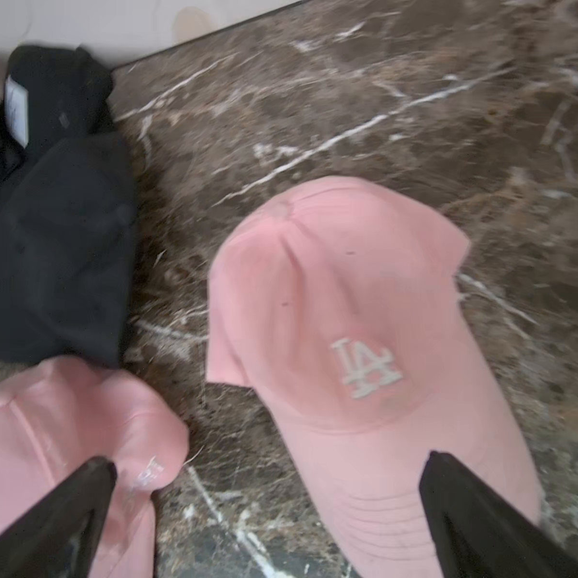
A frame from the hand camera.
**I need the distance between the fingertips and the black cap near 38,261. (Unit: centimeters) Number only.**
22.7

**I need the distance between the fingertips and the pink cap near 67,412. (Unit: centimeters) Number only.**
18.3

